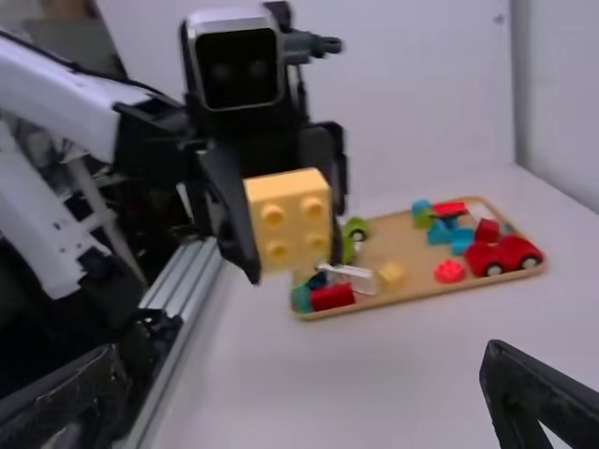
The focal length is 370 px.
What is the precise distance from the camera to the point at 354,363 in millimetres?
452

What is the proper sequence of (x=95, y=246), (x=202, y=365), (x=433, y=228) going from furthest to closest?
(x=433, y=228) > (x=202, y=365) > (x=95, y=246)

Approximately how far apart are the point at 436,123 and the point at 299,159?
0.675m

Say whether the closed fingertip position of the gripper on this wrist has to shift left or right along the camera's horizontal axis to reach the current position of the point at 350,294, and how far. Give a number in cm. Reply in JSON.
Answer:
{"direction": "right", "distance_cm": 7.2}

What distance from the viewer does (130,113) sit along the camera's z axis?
0.912 feet

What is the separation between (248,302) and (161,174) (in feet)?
1.260

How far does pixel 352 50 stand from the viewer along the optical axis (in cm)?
73.2

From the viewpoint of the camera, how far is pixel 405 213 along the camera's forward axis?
29.80 inches

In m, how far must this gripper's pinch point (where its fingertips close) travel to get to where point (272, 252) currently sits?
0.059

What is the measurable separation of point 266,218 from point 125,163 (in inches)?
8.13

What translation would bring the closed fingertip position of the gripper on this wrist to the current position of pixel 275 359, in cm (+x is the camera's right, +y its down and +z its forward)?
(-3.5, 14.2, 40.1)

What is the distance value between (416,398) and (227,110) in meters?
0.348

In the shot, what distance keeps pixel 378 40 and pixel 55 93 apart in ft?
2.024

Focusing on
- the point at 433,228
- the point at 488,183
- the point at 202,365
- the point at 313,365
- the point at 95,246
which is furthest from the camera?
the point at 488,183

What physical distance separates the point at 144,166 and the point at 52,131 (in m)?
0.090

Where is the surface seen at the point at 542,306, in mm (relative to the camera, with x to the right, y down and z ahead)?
(298, 95, 448)

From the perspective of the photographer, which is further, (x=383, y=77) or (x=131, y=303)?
(x=383, y=77)

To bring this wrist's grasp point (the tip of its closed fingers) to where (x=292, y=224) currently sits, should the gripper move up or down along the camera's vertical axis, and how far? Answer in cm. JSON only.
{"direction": "up", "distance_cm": 3.7}

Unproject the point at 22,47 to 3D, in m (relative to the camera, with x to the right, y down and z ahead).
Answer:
(-0.231, -0.151, 0.303)

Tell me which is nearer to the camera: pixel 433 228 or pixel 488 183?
pixel 433 228

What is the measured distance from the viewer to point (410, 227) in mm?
705

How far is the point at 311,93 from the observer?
77.9 cm

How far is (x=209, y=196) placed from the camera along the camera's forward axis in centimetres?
20.0

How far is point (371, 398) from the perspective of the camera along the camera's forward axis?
0.403m

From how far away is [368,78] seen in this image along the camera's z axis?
75.6 cm

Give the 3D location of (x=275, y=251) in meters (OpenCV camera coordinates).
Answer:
(-0.010, 0.009, 0.148)

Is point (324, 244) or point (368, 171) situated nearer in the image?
point (324, 244)
